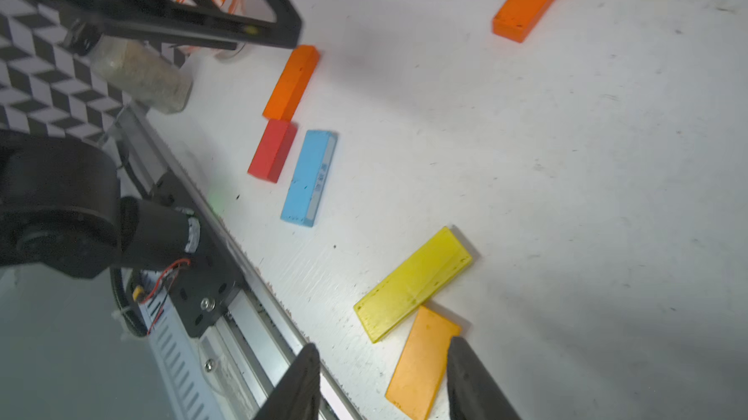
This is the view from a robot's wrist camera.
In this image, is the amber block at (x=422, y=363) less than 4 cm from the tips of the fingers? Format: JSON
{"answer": false}

